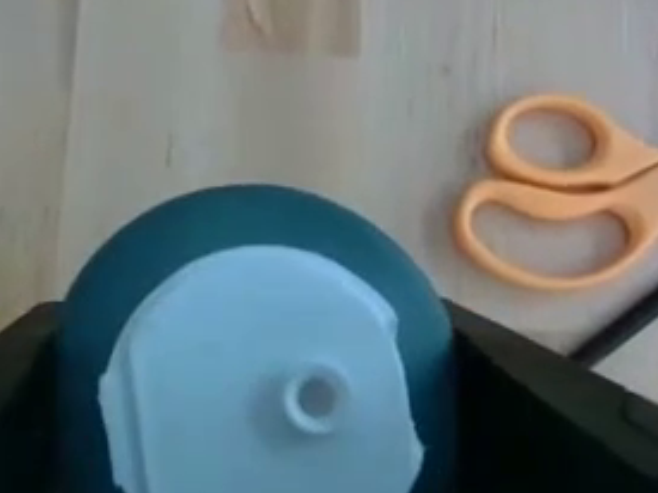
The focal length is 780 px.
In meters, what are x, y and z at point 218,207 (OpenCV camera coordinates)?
(-0.013, -0.005, 0.089)

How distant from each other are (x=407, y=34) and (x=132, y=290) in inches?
7.15

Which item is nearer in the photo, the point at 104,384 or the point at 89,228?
the point at 104,384

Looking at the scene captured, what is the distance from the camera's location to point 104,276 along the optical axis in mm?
86

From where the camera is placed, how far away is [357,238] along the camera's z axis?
0.089 metres

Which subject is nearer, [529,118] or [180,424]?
[180,424]

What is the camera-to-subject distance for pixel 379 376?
72 mm

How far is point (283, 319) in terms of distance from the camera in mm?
72

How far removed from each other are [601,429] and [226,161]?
0.557ft

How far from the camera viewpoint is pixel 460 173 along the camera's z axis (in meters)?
0.241

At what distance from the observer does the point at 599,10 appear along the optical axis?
10.08 inches

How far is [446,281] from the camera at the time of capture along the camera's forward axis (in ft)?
0.771

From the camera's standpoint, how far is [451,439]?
8.9 centimetres

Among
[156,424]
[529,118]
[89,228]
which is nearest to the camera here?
[156,424]

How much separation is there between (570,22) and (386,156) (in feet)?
0.238

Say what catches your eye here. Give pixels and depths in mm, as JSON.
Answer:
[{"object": "white cap", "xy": [262, 412], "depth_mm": 69}]

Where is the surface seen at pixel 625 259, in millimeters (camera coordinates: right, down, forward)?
(81, 3, 237)
